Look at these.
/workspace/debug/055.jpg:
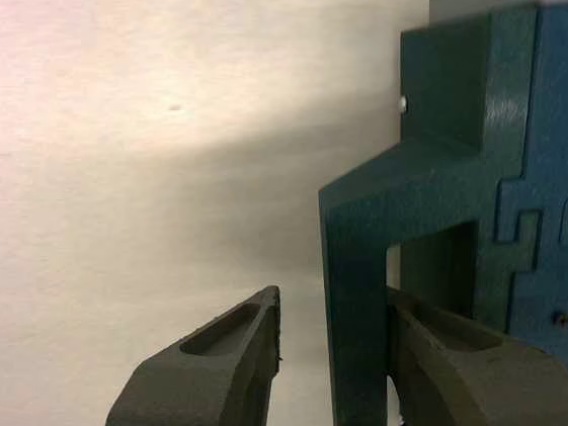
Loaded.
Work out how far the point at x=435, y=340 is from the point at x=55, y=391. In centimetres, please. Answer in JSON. {"result_cm": 21.6}
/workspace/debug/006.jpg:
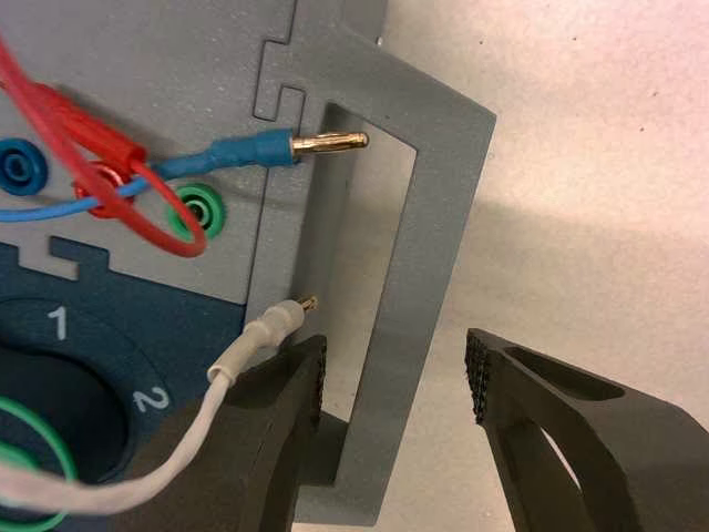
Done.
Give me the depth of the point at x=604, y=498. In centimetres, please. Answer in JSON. {"result_cm": 7.5}
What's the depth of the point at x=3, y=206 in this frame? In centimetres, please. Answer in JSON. {"result_cm": 12.3}
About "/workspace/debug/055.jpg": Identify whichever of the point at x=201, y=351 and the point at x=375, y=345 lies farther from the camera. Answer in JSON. {"result": "point at x=375, y=345"}
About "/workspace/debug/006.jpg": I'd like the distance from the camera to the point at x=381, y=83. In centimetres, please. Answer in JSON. {"result_cm": 10.2}
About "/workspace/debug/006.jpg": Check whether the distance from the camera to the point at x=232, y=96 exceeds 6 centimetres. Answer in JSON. {"result": true}
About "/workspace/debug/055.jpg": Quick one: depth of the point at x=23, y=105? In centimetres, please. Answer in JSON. {"result_cm": 18.4}
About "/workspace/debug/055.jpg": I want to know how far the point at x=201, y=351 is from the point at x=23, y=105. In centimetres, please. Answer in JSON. {"result_cm": 14.9}
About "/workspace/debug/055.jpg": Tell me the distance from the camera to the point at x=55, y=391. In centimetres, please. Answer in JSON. {"result_cm": 22.9}
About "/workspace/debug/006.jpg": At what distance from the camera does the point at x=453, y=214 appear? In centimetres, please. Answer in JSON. {"result_cm": 10.8}
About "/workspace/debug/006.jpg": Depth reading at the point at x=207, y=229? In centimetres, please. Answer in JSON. {"result_cm": 11.5}
